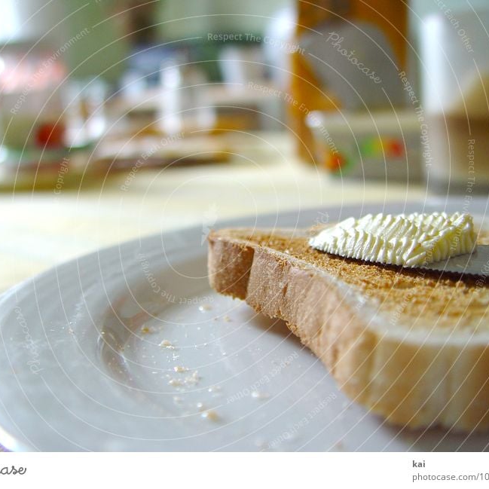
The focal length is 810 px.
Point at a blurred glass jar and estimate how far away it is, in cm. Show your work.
Pixel: (31, 95)
Edges: (25, 41), (37, 148)
Size in the image = √((37 − 25)² + (148 − 41)²) = 108 px
Physical size ≈ 11.0 cm
Distance = focal length × physical size ÷ size in the image = 810 × 11.0 ÷ 108 = 82.5 cm
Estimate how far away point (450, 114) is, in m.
0.556
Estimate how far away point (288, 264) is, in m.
0.303
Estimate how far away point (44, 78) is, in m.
0.827
